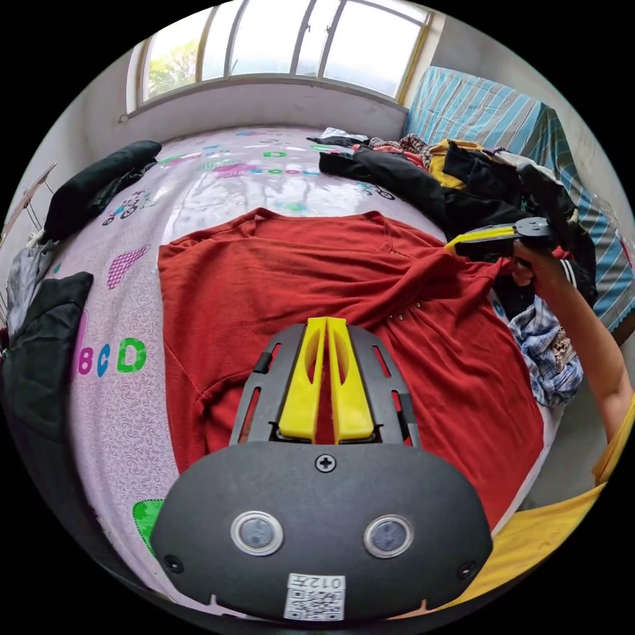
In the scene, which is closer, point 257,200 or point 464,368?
point 464,368

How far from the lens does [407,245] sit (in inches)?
15.95

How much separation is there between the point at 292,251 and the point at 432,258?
27.3 cm

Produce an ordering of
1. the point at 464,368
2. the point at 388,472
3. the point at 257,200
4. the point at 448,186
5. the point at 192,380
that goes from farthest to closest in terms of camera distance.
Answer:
the point at 448,186 > the point at 257,200 > the point at 464,368 > the point at 192,380 > the point at 388,472

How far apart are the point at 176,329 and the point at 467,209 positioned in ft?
2.986

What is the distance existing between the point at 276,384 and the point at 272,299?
0.193 metres

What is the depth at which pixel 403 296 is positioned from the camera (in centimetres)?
29.6

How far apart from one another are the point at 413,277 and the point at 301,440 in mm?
324

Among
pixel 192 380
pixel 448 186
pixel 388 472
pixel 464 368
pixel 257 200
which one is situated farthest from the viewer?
pixel 448 186

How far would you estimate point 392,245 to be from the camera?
1.273 ft

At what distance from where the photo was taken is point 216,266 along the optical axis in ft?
0.862

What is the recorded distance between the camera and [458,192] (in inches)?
19.50

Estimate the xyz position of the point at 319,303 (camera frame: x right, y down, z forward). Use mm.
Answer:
(1, -27, 265)

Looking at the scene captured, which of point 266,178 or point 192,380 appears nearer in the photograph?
point 192,380

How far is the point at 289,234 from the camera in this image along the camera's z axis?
1.123 feet

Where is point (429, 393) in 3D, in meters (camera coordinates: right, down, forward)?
(0.163, 0.105, 0.234)

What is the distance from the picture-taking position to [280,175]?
50.5 cm

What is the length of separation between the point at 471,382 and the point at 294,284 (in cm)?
34.9

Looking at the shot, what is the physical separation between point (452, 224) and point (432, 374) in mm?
576

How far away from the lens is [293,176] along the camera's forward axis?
0.511 m

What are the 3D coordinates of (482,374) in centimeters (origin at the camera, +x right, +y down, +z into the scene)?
(31.7, 10.1, 26.8)

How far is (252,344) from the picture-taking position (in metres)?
0.224

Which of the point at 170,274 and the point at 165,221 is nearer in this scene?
the point at 170,274
